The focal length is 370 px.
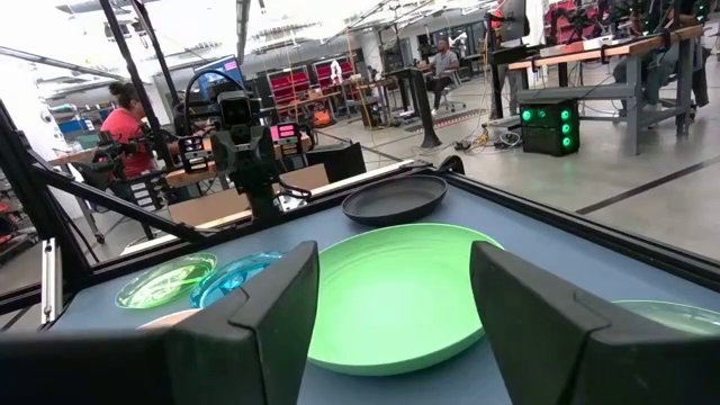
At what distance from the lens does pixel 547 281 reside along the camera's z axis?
7.7cm

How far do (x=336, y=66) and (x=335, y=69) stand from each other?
0.03 meters

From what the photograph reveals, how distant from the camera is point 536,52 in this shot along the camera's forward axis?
3.64m

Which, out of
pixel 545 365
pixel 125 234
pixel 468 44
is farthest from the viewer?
pixel 468 44

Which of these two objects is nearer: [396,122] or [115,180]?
[115,180]

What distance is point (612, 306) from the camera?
0.217 feet

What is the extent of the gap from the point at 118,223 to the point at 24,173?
353.4 centimetres

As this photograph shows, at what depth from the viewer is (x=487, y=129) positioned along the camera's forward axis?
4.20 m

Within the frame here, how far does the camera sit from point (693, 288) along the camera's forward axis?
1.023 ft

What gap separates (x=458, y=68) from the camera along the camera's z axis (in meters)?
4.82

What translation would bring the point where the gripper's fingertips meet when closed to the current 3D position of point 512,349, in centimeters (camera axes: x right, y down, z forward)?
(2.4, 1.5, -2.7)

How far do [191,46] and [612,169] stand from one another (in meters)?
4.50

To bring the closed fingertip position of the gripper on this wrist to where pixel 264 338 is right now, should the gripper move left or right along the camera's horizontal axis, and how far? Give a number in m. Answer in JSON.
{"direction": "left", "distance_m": 0.026}

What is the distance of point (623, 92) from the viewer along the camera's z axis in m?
3.01

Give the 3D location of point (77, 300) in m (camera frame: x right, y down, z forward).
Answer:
(-0.491, 0.171, 0.624)

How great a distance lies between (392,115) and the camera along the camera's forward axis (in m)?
4.95

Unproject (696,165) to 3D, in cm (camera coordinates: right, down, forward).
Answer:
(233.0, -25.2, 249.0)

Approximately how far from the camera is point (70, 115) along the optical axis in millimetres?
4119

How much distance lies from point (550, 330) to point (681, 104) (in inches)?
165.75

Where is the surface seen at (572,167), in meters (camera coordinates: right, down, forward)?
(1.763, -0.295, 3.006)

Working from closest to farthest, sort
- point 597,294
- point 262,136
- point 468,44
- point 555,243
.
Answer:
point 597,294 → point 555,243 → point 262,136 → point 468,44

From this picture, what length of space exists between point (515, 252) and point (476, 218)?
120 mm

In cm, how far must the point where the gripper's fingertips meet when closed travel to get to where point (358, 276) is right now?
36.6

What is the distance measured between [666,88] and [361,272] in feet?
14.05

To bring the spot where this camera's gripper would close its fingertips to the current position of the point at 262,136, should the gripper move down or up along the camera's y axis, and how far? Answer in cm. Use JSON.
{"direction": "up", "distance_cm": 12.5}

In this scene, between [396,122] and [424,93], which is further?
[396,122]

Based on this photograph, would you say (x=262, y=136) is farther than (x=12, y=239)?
No
